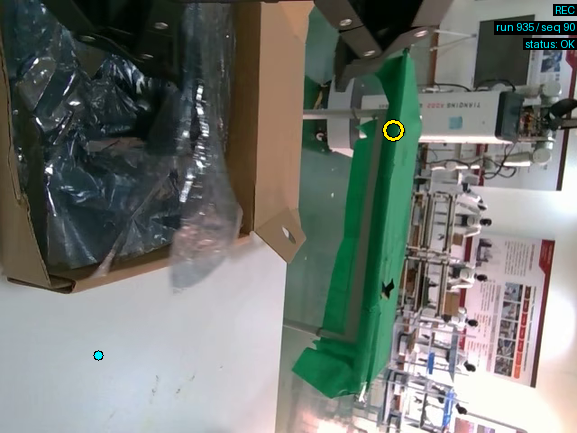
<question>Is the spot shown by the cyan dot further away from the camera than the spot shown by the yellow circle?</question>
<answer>no</answer>
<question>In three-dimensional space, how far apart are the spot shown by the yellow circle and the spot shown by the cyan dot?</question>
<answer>~3.8 ft</answer>
